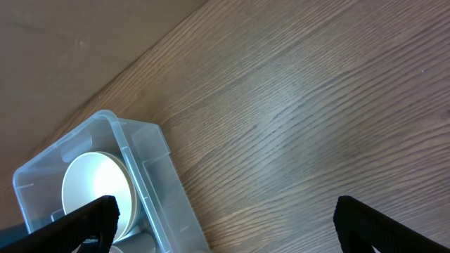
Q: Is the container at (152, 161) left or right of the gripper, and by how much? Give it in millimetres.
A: Left 129 millimetres.
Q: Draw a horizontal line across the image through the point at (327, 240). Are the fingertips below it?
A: No.
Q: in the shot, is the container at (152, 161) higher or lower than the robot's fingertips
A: Higher.
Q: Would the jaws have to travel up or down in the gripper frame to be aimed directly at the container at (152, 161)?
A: Down.
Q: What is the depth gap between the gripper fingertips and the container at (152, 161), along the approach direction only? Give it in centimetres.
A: Approximately 27.3 centimetres.
